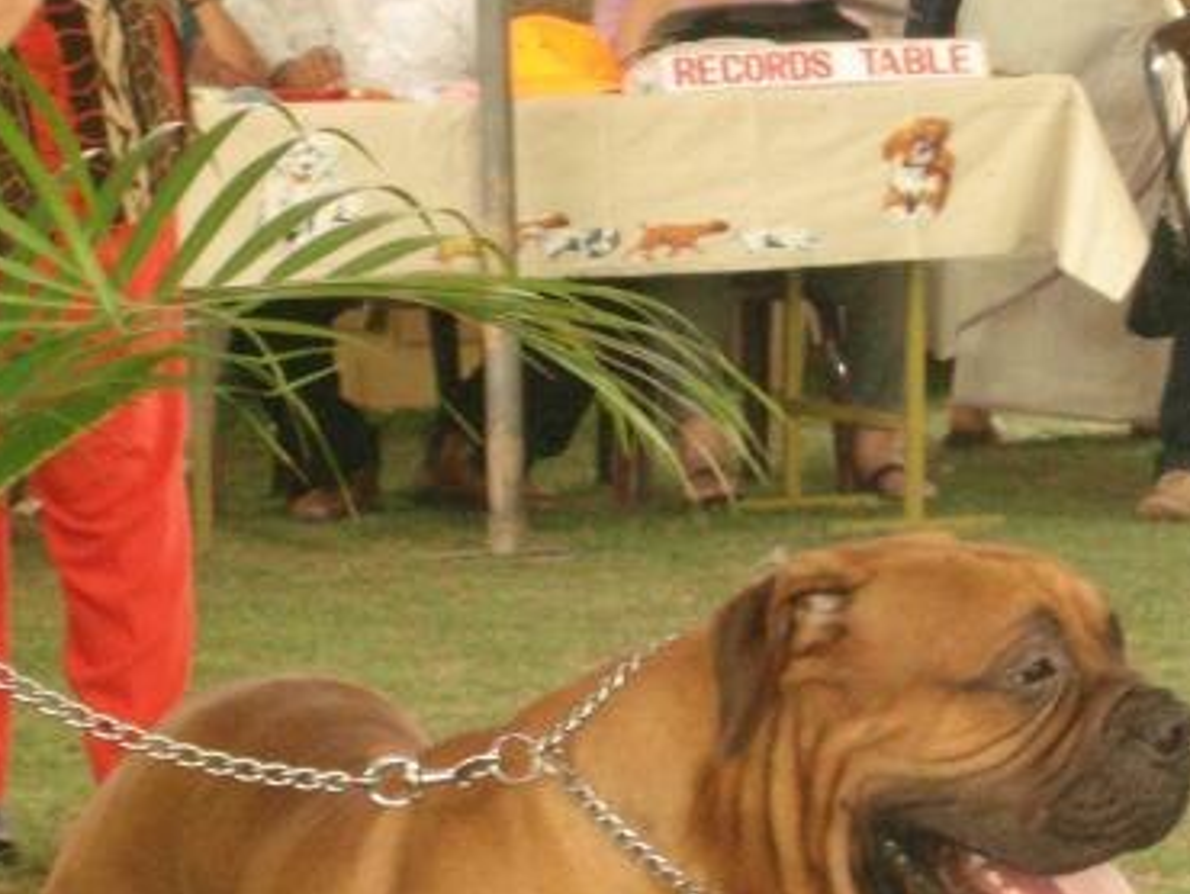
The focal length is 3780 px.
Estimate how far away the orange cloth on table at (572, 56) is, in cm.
966.4
